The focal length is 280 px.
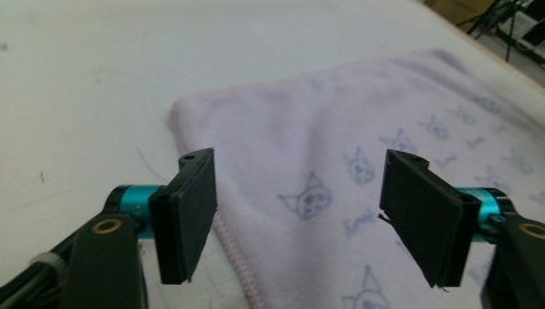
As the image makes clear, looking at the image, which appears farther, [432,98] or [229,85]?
[432,98]

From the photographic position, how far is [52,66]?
0.553ft

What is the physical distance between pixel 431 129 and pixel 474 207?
0.201 meters

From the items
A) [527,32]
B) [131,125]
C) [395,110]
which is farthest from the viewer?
[527,32]

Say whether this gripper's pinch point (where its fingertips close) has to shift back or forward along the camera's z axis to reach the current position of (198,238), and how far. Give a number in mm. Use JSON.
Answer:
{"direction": "back", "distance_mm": 34}

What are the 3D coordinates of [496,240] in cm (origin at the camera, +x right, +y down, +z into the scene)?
(5.3, 2.0, 6.5)

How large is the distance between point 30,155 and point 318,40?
24.9 cm

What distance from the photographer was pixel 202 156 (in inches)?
3.62

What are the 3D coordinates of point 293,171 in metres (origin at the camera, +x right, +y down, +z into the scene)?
(0.013, 0.011, 0.171)

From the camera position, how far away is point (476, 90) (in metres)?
0.316

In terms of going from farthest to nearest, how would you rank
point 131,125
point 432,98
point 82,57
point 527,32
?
point 527,32 > point 432,98 > point 82,57 > point 131,125

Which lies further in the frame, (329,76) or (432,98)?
(432,98)

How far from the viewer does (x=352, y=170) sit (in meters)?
0.186

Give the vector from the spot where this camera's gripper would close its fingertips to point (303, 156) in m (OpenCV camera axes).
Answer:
(0.011, -0.006, 0.067)

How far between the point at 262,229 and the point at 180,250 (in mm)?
78

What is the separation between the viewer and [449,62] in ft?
1.127

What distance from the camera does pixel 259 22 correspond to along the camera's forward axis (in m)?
0.271

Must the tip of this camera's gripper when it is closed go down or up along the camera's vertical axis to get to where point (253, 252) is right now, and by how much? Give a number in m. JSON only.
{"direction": "down", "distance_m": 0.040}

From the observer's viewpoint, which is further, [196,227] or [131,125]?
[131,125]

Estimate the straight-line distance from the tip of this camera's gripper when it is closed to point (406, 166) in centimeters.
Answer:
4.2

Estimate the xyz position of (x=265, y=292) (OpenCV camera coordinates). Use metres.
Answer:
(-0.003, 0.062, 0.125)

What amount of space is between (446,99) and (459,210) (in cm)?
26.4

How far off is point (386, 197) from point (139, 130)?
0.134 m

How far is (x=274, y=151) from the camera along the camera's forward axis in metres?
0.177

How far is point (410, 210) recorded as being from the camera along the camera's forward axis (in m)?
0.085

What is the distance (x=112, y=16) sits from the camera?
0.215 meters

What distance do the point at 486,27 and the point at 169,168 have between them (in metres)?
3.095
